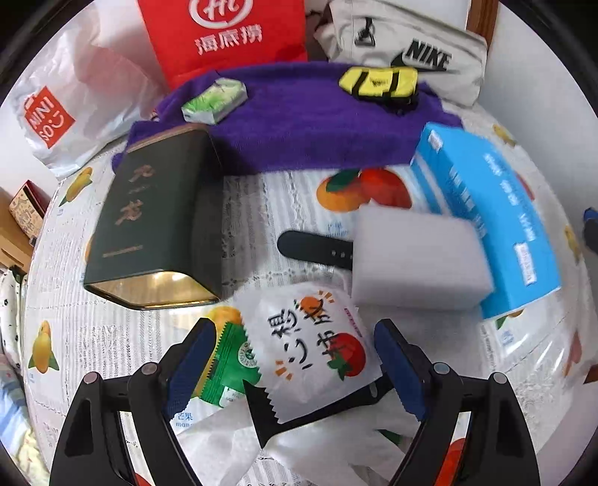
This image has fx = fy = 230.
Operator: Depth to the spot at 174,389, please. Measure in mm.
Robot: 62 millimetres
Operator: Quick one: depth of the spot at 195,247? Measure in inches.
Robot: 4.4 inches
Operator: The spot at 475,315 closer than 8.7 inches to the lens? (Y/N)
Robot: Y
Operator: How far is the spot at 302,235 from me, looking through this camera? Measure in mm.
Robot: 160 millimetres
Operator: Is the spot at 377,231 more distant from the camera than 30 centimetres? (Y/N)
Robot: N
